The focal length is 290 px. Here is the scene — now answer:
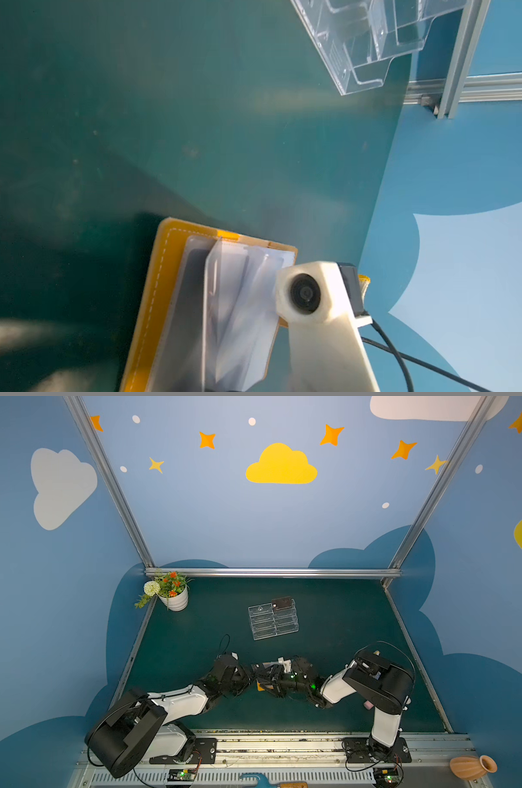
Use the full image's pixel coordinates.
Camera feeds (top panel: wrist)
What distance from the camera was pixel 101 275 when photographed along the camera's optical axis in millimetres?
81

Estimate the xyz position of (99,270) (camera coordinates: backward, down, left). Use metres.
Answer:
(-0.080, 0.022, 0.051)

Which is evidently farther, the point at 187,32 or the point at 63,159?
the point at 187,32

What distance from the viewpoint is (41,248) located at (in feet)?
0.211

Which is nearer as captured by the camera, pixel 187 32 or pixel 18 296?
pixel 18 296

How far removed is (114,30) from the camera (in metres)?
0.080

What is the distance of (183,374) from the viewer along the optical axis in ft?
0.359

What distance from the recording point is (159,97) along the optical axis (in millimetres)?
97

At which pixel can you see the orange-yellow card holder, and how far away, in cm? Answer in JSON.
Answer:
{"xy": [146, 317], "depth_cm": 9.4}

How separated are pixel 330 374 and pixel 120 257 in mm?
119

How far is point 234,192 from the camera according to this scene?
5.87 inches

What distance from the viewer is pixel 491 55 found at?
2.330ft

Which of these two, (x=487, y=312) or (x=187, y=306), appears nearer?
(x=187, y=306)

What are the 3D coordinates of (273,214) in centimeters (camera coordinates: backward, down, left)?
(-19.9, 1.3, -0.6)

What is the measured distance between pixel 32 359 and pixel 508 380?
78.1cm

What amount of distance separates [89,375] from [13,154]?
6.9 centimetres

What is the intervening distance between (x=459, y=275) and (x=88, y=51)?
0.759m

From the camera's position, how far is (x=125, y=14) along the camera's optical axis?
0.084 m
